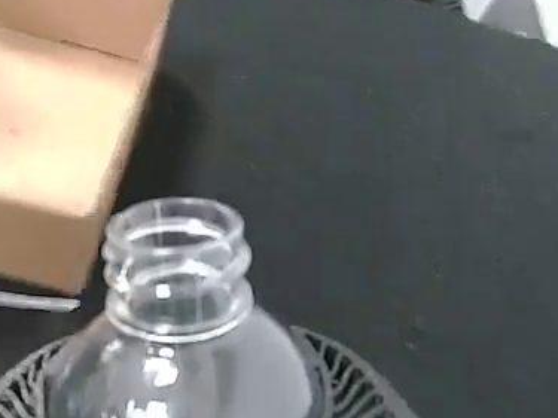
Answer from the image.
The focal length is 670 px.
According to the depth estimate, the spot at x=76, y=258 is 23 cm from the camera.
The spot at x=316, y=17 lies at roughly 39 cm from the camera.
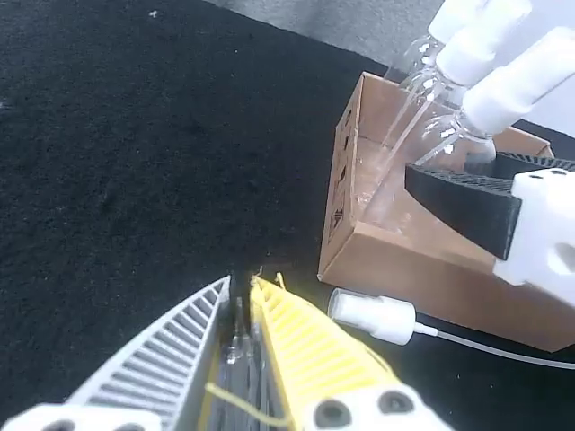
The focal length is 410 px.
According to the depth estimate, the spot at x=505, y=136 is 31 cm from the camera.
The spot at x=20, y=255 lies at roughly 20 cm from the camera.
